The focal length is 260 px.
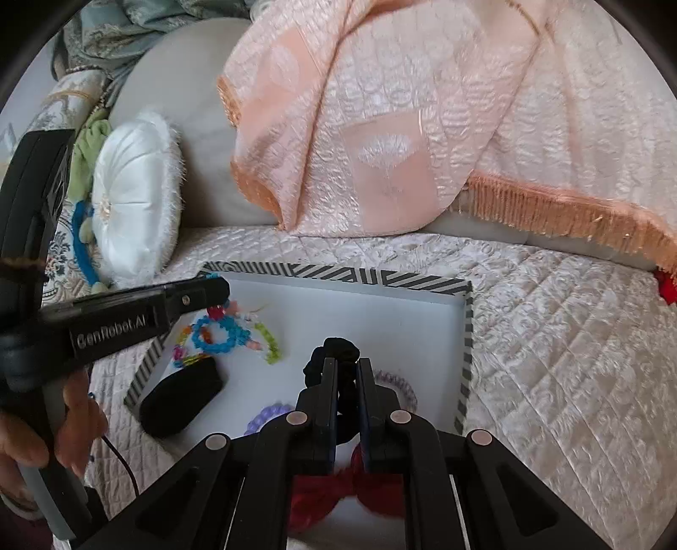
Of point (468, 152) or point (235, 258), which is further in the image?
point (235, 258)

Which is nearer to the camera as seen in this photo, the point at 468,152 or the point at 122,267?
the point at 468,152

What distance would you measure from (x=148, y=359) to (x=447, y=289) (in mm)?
341

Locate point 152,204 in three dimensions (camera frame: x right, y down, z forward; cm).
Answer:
(-32.5, -16.7, 34.3)

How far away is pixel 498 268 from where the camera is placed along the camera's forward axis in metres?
0.247

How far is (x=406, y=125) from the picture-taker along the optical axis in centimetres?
20.8

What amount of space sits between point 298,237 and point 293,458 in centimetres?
35.2

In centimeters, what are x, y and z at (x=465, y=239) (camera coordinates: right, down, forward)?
(15.2, -7.4, 28.6)

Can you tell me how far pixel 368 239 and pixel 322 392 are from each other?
26.9cm

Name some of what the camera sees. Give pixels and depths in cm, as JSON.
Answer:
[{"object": "black scrunchie", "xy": [340, 348], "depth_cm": 13.4}, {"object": "quilted cream cover", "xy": [550, 339], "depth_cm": 18.1}, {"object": "red scrunchie", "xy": [339, 486], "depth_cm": 14.4}, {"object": "tray", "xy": [339, 272], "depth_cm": 25.4}, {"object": "white frilled round pillow", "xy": [136, 199], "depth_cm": 33.0}]

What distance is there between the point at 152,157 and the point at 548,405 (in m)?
0.630

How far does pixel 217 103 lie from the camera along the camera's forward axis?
0.303 meters

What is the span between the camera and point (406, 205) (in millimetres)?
271

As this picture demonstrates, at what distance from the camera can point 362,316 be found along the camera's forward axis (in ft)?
0.818

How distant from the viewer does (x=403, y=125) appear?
210 millimetres

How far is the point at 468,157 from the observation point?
0.195 meters

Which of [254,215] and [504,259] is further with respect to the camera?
[254,215]

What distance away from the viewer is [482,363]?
0.193m
